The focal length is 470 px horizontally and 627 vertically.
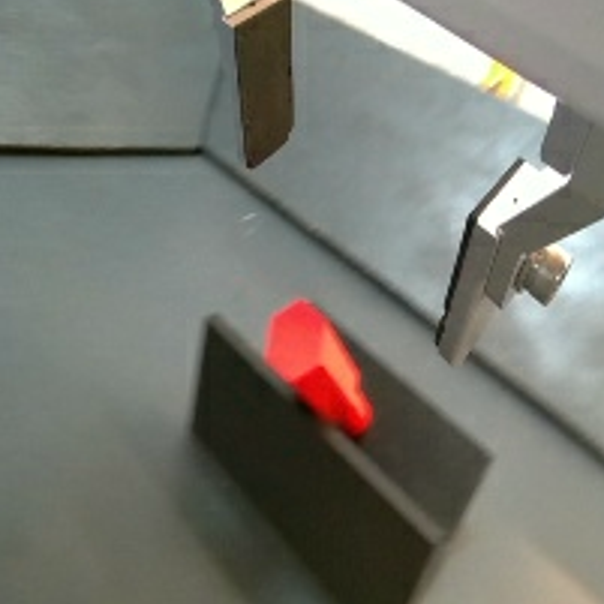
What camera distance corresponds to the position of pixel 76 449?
0.20m

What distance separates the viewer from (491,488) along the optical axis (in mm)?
268

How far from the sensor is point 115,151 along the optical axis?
466mm

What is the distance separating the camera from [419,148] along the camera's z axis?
45.7 centimetres

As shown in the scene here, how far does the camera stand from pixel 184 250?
1.193 feet

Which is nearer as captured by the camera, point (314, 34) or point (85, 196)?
point (85, 196)

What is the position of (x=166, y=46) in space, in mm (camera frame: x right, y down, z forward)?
(-144, -205, 514)

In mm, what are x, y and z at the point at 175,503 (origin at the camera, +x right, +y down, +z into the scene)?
(-53, 64, 198)

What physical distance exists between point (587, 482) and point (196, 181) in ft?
1.27

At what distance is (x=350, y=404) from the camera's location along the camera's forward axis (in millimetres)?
197

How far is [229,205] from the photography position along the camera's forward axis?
1.502ft

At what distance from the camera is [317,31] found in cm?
55.5

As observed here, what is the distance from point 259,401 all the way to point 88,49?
1.209 feet

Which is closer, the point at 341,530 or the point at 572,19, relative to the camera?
the point at 572,19

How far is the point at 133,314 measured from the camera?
28.7cm

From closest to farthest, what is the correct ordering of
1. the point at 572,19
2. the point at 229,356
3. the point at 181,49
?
the point at 572,19, the point at 229,356, the point at 181,49

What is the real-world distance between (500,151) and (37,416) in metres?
0.40

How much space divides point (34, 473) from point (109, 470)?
0.091 ft

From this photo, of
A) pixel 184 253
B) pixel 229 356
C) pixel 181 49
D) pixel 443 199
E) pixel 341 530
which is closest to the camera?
pixel 341 530

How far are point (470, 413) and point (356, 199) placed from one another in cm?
20.0

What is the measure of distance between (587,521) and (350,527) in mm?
185

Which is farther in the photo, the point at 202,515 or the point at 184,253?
the point at 184,253

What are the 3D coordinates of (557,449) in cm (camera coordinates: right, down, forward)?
(17.9, 7.8, 31.9)
